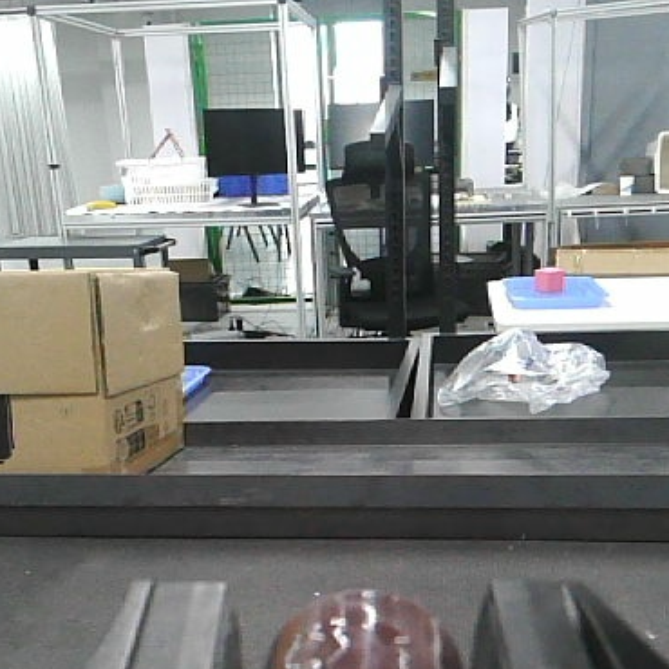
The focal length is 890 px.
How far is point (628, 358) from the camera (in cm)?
179.7
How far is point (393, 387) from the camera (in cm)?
161.0
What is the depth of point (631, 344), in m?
1.798
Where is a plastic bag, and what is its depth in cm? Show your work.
Location: (510, 367)
Edge pixels: (458, 366), (606, 377)
Apparent size = √((606 - 458)² + (377 - 366)²) = 148 px
True size ≈ 25.8 cm
Distance = focal length × true size / apparent size = 890 × 25.8 / 148 = 155.1 cm
